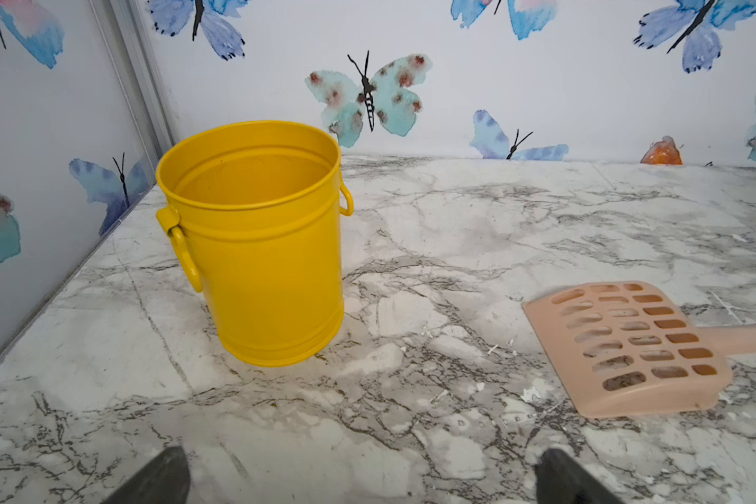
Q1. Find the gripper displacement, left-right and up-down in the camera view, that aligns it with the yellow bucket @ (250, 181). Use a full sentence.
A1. The end effector points straight at the yellow bucket @ (250, 181) after shifting 7.2 centimeters to the left and 2.4 centimeters up.

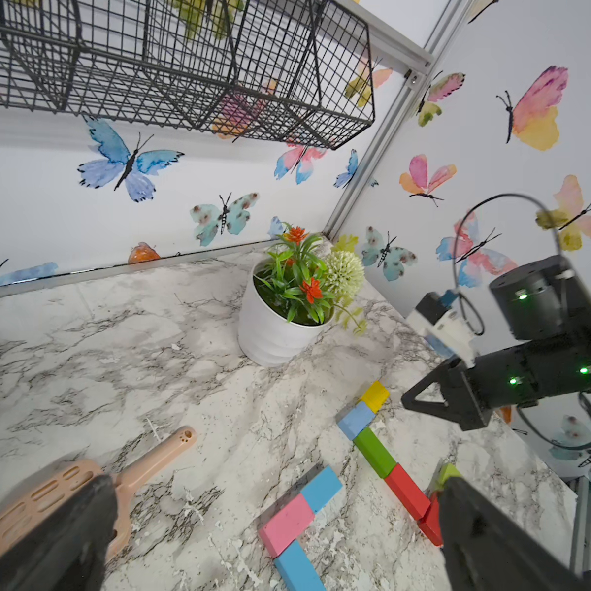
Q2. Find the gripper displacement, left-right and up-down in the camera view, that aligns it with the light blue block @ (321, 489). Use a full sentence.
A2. The end effector points straight at the light blue block @ (321, 489) after shifting 5.6 centimeters to the right and 28.4 centimeters down.

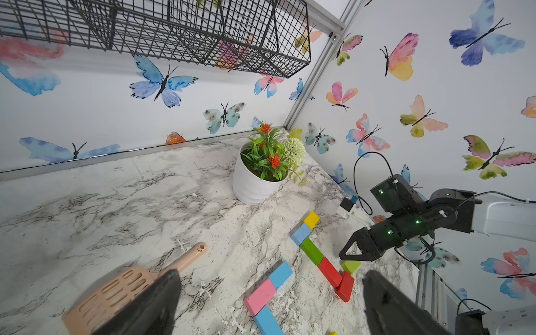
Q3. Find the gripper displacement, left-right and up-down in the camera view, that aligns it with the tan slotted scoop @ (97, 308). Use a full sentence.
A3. The end effector points straight at the tan slotted scoop @ (97, 308) after shifting 22.7 centimeters to the left and 17.4 centimeters down.

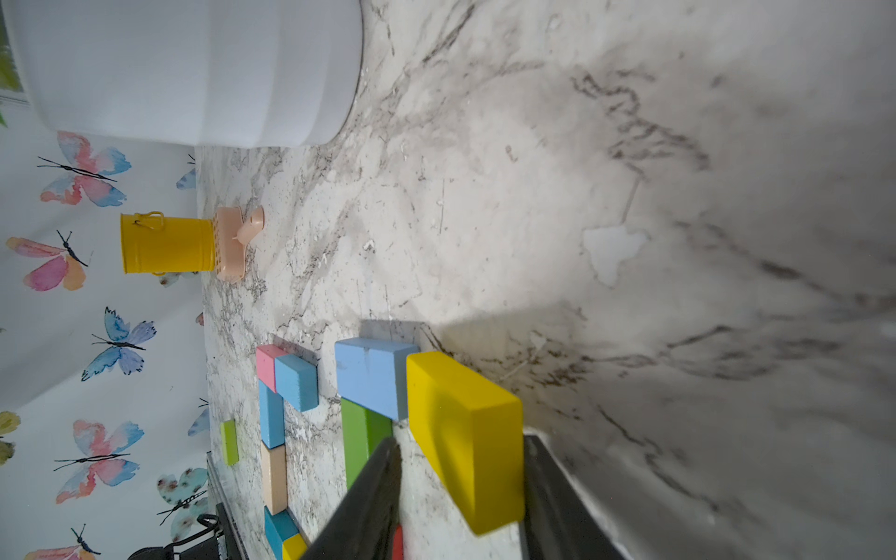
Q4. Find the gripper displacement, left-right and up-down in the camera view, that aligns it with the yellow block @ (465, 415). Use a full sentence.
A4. The end effector points straight at the yellow block @ (465, 415) after shifting 0.3 centimeters to the right and 2.2 centimeters up.

